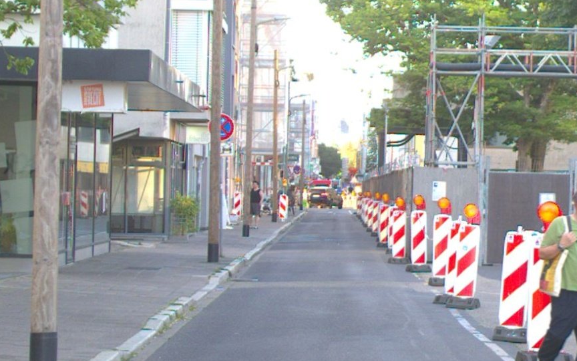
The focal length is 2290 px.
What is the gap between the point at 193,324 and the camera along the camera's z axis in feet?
88.0

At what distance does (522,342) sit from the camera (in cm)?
2458

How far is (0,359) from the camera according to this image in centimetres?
1905

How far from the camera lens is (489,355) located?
71.1ft
